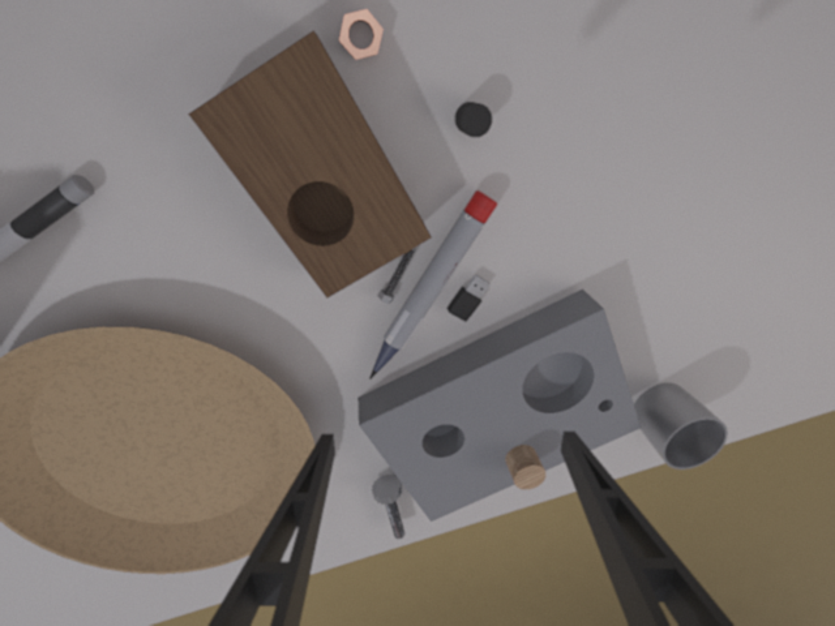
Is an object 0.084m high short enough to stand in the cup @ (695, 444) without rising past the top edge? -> No
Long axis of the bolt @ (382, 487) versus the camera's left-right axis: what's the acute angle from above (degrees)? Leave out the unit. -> 81
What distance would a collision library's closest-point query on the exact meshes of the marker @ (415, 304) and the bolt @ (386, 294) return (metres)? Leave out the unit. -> 0.007
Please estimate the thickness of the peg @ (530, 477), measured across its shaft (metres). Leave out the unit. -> 0.024
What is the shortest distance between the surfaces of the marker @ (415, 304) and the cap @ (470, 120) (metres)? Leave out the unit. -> 0.031
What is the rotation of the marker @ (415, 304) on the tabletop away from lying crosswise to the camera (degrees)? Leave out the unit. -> 59
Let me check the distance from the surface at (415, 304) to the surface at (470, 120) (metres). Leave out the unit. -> 0.112
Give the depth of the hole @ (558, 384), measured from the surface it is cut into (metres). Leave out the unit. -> 0.018
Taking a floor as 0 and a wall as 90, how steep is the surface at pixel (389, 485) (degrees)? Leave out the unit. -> 90
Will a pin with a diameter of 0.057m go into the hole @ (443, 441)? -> No
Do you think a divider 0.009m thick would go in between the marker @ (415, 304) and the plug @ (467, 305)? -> Yes
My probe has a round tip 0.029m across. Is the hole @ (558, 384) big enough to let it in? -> Yes
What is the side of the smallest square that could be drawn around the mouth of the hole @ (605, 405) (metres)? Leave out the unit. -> 0.011
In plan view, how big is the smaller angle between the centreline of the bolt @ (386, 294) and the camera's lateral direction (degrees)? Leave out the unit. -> 62
